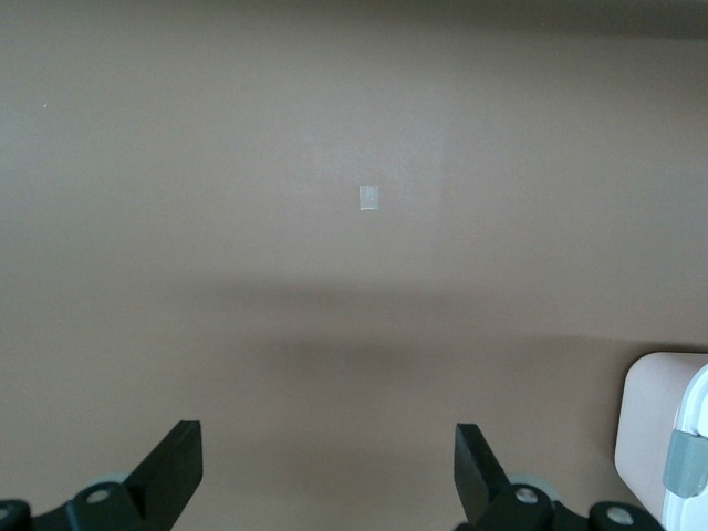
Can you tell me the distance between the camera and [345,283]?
57.0 centimetres

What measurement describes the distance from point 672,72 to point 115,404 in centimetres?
84.9

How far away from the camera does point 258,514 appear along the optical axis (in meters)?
0.63

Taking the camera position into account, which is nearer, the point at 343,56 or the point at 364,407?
the point at 343,56

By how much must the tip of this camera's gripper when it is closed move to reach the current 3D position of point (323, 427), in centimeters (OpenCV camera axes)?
(-3.8, 16.0, 44.0)

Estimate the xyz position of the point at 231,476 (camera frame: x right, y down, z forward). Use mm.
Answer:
(-182, 298, 616)

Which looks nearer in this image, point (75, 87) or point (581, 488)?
point (75, 87)

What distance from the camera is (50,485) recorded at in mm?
618

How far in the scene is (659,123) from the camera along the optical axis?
0.53m

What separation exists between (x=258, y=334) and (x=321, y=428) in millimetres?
162

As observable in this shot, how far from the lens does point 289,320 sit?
1.898ft

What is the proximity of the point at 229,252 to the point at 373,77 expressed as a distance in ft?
0.94

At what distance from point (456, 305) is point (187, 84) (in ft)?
1.46

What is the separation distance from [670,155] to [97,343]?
79.4 cm

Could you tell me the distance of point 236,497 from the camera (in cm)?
62.2

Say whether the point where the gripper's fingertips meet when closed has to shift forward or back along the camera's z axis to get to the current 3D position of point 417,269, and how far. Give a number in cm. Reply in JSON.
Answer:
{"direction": "forward", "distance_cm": 40.1}

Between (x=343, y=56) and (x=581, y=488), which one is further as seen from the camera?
(x=581, y=488)

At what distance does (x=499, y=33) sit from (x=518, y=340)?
15.35 inches

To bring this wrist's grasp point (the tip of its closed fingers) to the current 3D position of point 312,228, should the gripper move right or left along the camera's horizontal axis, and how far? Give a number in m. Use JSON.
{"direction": "left", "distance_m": 0.048}

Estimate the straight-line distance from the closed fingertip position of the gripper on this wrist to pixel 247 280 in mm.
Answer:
430

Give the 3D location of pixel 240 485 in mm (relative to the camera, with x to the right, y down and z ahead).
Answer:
(-170, 312, 619)

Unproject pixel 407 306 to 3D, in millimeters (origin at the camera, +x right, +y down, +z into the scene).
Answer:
(67, 49, 574)

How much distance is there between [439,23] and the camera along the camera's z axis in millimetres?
517

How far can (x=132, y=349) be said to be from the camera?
585 mm

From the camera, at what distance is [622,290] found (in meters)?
0.56
